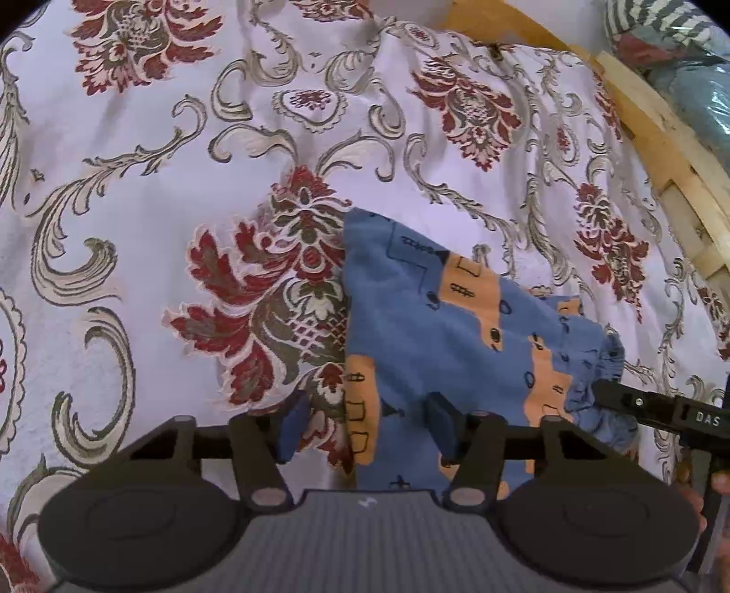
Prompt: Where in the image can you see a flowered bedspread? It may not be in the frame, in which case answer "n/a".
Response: 182,136

